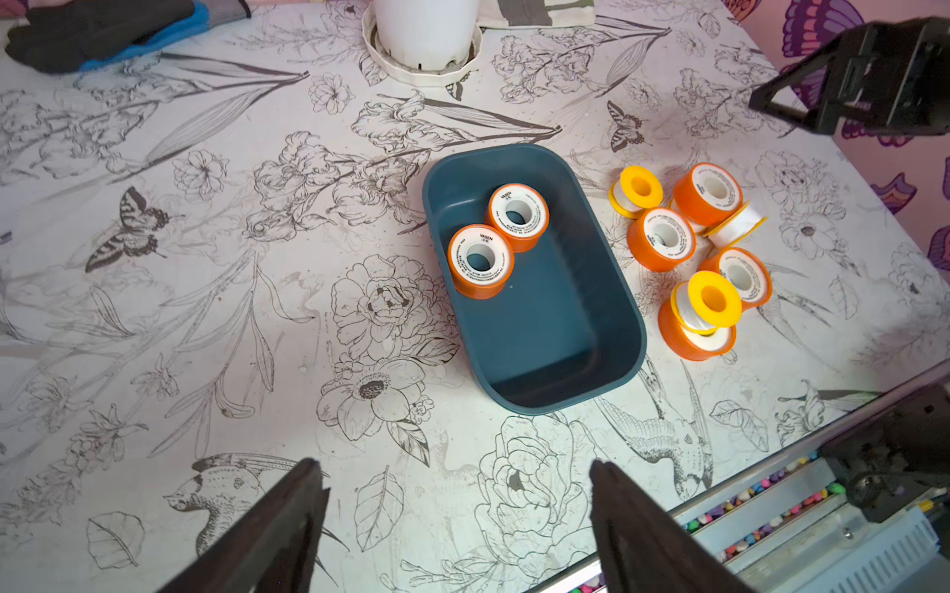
Operator: Left or right: where is the spool at column 480, row 250 relative to the jaws? Reply in plain English.
Robot: To grasp the spool at column 480, row 250, the jaws have to slide right.
Operator: How far is the spool at column 480, row 250 from me, looking through this camera? Roughly is fine. Reply in plain English.
Robot: Relative to the camera, the spool at column 480, row 250 sits at a depth of 0.36 metres.
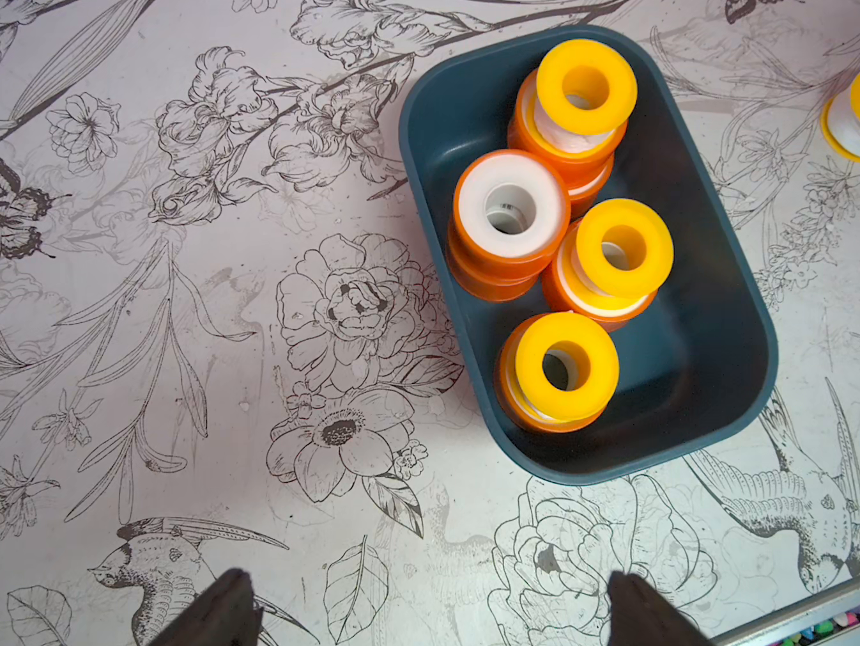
Operator: Left or right: where is the yellow spool at column 584, row 70 relative to the jaws? Reply in plain English.
Robot: To grasp the yellow spool at column 584, row 70, the jaws have to slide right.
Operator: How far is the yellow spool at column 584, row 70 from me, looking through this camera? Roughly is fine. Reply in plain English.
Robot: Relative to the camera, the yellow spool at column 584, row 70 sits at a depth of 0.26 metres.
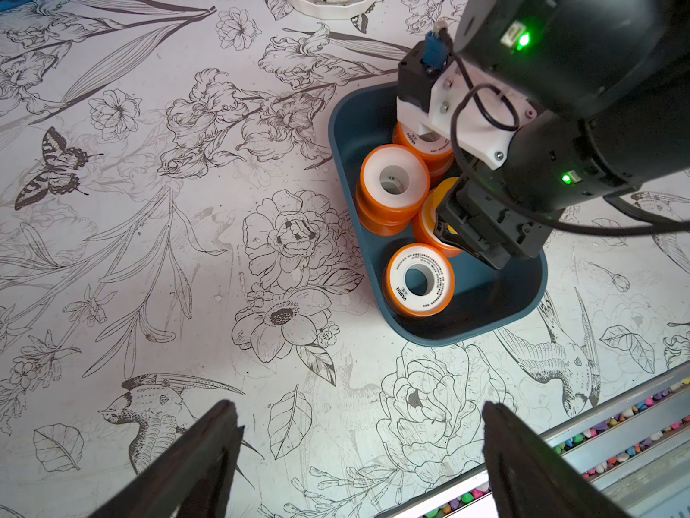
Operator: Left or right: where is the spool at column 418, row 256 relative to the jaws? Reply in plain English.
Robot: To grasp the spool at column 418, row 256, the jaws have to slide right.
Operator: How far is the spool at column 418, row 256 from me, looking through this camera? Roughly is fine. Reply in plain English.
Robot: Relative to the camera, the spool at column 418, row 256 sits at a depth of 0.30 metres.
